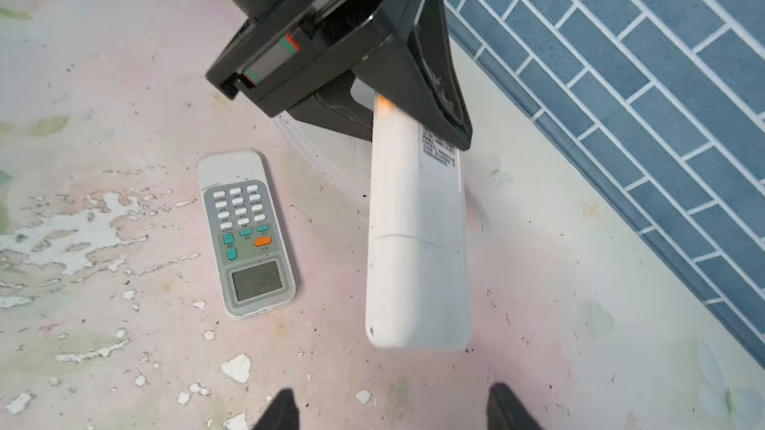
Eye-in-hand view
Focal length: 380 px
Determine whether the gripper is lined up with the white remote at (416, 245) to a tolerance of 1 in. Yes.
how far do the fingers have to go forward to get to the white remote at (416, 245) About 5.5 cm.
